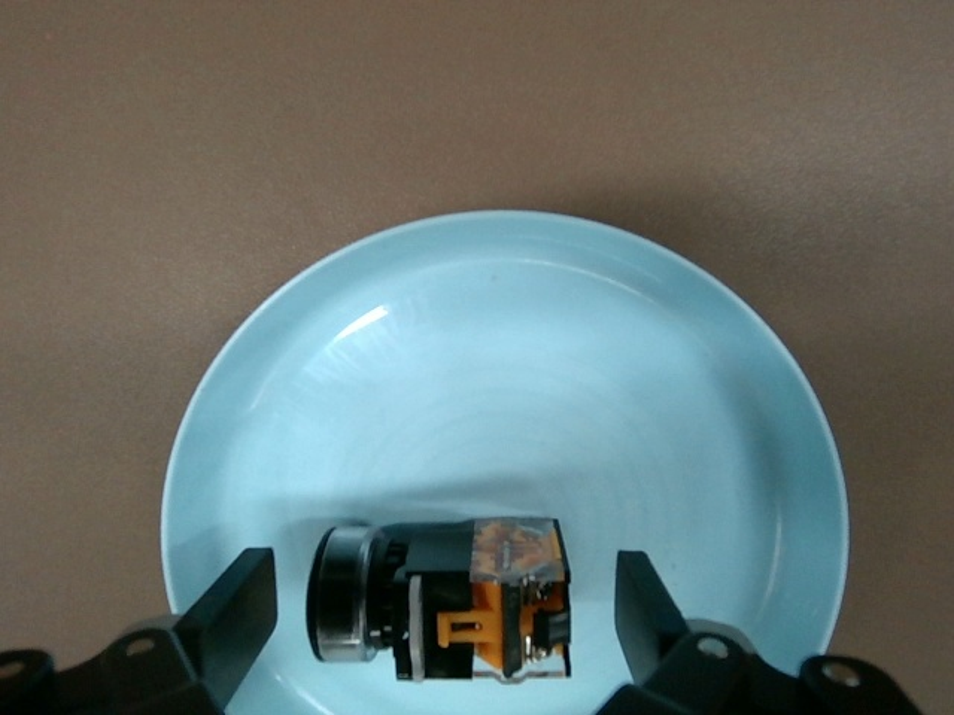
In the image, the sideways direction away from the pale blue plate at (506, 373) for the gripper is left.
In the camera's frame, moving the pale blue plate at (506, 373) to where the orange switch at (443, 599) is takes 1.6 cm to the left, 5.6 cm down and 2.0 cm back.
